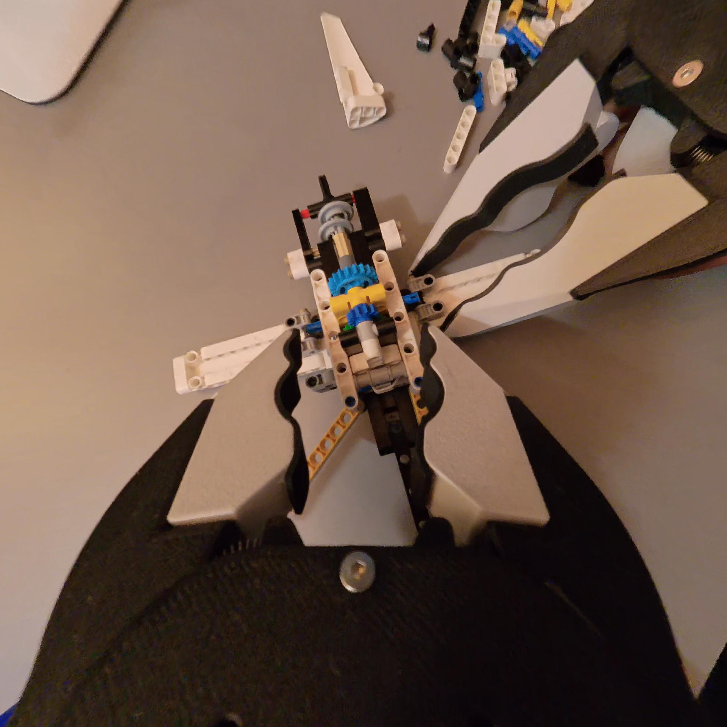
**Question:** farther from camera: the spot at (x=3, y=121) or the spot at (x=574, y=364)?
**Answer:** The spot at (x=3, y=121)

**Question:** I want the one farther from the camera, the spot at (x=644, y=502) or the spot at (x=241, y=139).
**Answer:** The spot at (x=241, y=139)

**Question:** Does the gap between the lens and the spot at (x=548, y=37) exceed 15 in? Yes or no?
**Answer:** No

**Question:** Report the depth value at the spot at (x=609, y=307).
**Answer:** 6.9 in

